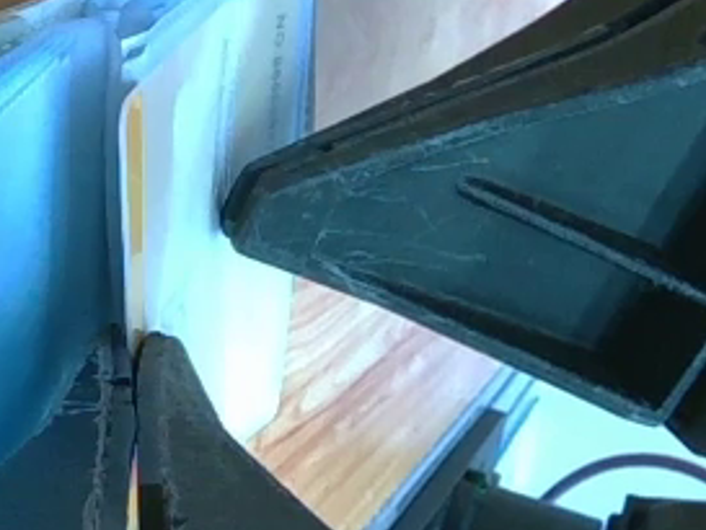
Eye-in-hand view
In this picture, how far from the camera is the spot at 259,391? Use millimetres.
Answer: 211 millimetres
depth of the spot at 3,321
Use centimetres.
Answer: 11.6 centimetres
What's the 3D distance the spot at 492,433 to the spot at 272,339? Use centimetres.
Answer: 35.9 centimetres
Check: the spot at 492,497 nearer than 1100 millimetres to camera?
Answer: Yep
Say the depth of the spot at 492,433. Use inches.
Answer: 21.9 inches
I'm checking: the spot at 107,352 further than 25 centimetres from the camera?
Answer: Nope
